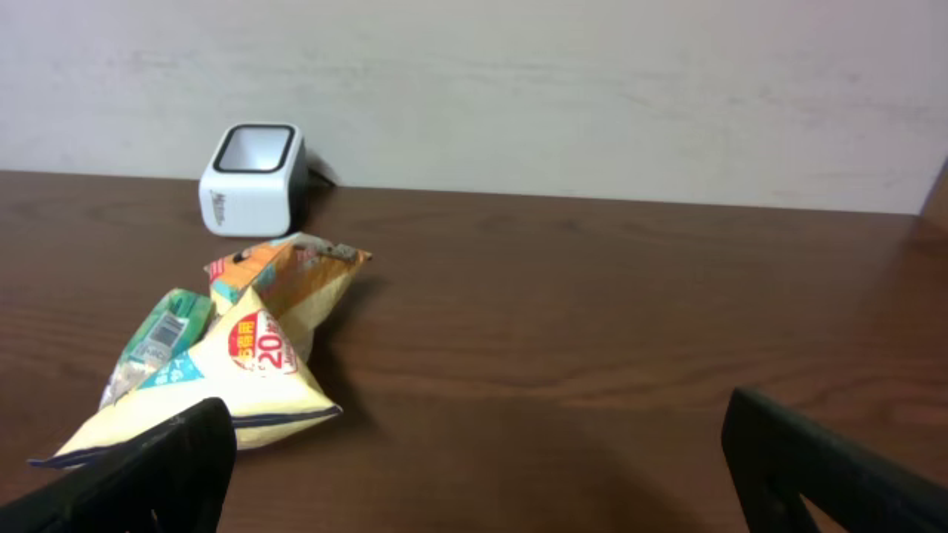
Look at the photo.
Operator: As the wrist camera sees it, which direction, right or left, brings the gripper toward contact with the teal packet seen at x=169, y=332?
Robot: Left
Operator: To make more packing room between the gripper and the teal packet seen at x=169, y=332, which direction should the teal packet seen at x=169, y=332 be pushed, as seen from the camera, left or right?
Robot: Left
